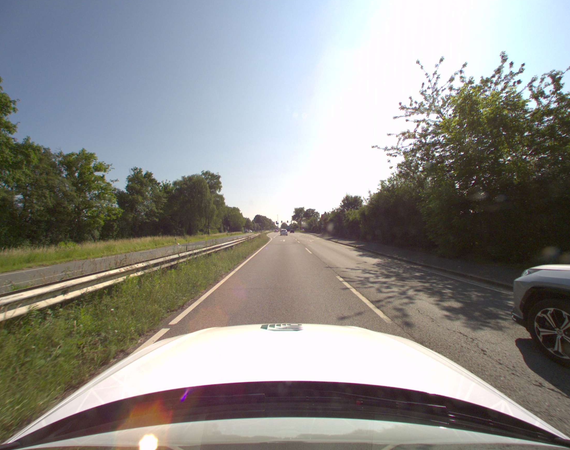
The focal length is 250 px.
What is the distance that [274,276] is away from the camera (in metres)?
8.11

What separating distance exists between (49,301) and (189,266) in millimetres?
3994

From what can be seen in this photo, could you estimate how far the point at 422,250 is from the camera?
49.7 ft

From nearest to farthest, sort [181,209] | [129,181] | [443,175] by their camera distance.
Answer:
[443,175], [129,181], [181,209]

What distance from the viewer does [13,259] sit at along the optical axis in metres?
14.9

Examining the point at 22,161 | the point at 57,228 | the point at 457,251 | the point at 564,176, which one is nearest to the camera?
the point at 564,176

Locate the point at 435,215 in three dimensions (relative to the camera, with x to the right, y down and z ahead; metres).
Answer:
(7.62, -0.44, 12.99)

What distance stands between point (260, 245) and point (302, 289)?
16084mm

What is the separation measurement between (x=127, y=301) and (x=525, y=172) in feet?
38.2

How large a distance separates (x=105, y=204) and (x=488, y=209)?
40664 millimetres

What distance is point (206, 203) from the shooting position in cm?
5627

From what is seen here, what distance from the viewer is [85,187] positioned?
103 feet

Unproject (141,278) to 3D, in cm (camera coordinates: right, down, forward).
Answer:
(-291, 107, 502)

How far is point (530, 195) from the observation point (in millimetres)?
8683

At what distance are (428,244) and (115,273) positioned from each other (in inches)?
618

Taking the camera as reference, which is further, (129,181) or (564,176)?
(129,181)

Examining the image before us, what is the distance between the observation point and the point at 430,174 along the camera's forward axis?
11892mm

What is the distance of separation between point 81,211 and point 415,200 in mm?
39630

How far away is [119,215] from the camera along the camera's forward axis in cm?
3445

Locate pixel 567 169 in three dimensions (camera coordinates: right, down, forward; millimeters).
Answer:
(9086, -1756, 8426)

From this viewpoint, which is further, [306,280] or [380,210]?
[380,210]

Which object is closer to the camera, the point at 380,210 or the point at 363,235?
the point at 380,210

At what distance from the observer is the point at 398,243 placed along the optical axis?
18270 millimetres
